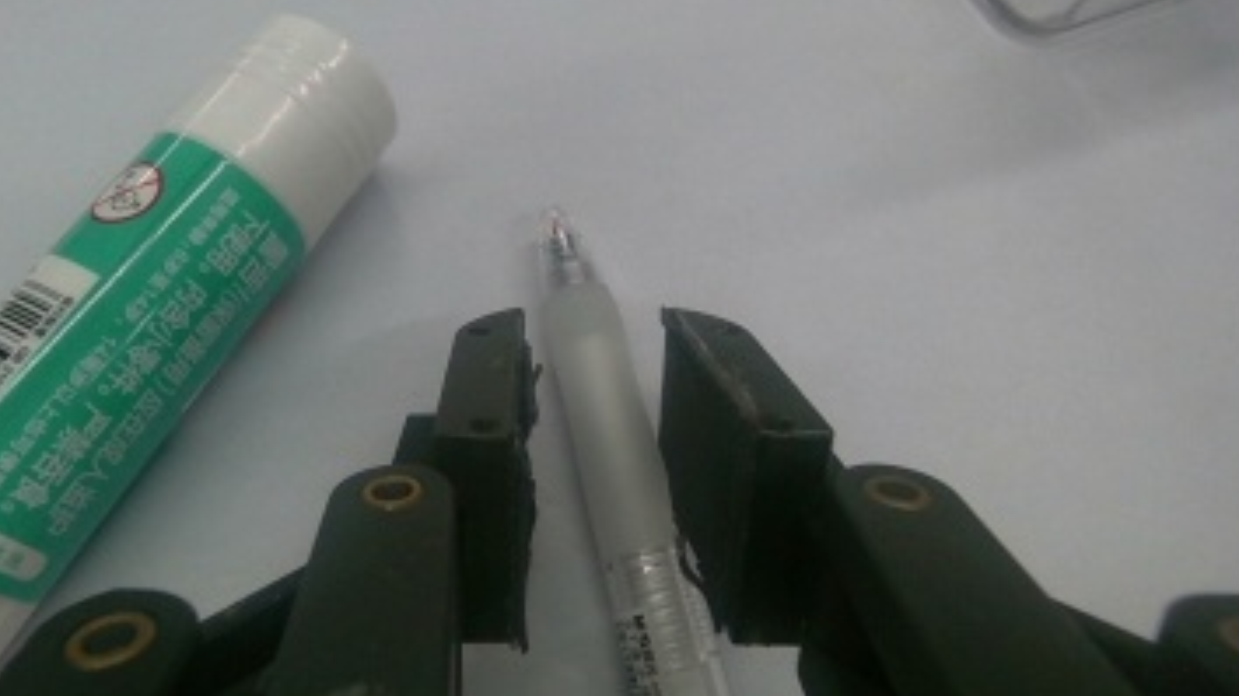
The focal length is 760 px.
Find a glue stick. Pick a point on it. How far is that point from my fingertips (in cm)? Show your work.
Where the fingertips would meet: pixel (585, 377), depth ≈ 11.2 cm
Glue stick: pixel (75, 372), depth ≈ 8.7 cm
Forward = object depth − fingertip depth = 8.7 − 11.2 = -2.5 cm
Right of the fingertips ≈ -6.1 cm
Down from the fingertips ≈ -0.1 cm
Distance = √(forward² + right² + down²) = √((-2.5)² + (-6.1)² + (-0.1)²) = 6.6 cm
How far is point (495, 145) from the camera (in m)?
0.133
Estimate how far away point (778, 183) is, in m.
0.133
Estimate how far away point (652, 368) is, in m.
0.118
